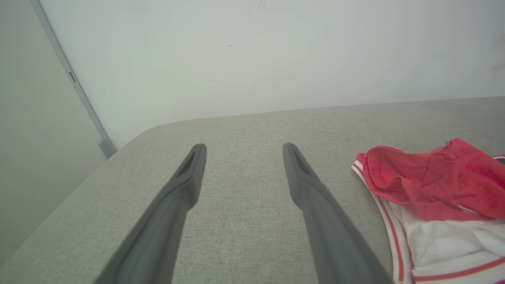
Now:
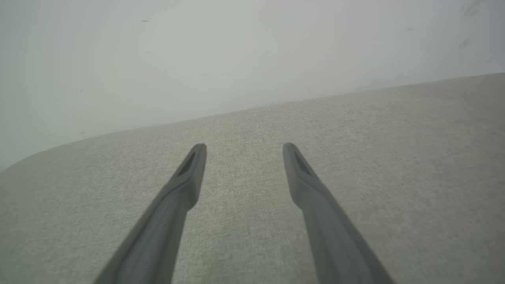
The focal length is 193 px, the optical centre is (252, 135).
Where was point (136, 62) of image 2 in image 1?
[221, 71]
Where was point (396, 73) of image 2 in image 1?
[427, 89]
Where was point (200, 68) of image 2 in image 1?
[264, 77]
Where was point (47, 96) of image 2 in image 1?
[160, 90]
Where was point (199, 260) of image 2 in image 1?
[276, 166]
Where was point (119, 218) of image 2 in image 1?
[234, 152]
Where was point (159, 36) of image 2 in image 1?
[239, 55]
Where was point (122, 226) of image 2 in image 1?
[236, 154]
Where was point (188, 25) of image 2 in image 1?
[260, 47]
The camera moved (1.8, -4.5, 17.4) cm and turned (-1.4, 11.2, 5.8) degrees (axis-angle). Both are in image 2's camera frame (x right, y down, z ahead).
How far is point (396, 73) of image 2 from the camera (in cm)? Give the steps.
Match in image 1: (427, 89)
Lens distortion: too large to triangulate
Depth by eye: about 54.0 cm
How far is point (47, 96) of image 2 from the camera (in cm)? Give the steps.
Match in image 1: (160, 90)
Lens distortion: too large to triangulate
Depth by eye: about 44.9 cm
